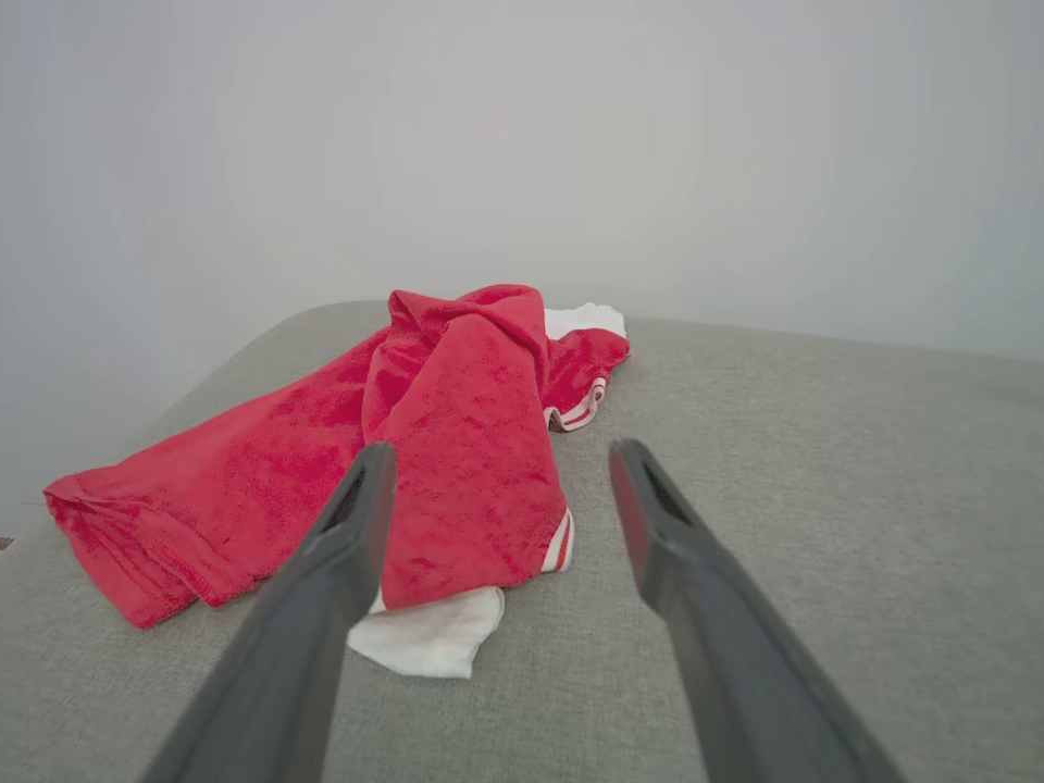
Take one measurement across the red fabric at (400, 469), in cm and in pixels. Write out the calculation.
Real size ≈ 30.6 cm
Opposite edges: (129, 620), (626, 344)
Size in the image = √((626 - 129)² + (620 - 344)²) = 568 px
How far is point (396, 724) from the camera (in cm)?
18.8
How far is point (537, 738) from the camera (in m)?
0.184
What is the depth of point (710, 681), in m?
0.063
